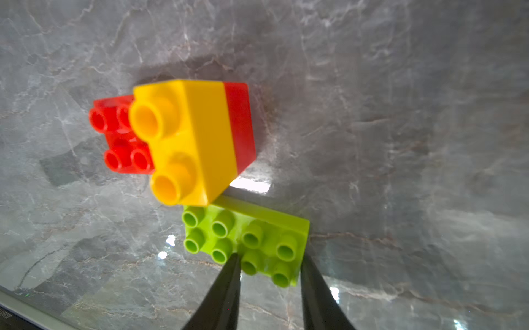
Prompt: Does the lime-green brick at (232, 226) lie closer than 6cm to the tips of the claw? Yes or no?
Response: Yes

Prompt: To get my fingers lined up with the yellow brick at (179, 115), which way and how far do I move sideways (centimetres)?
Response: 2.2cm left, roughly.

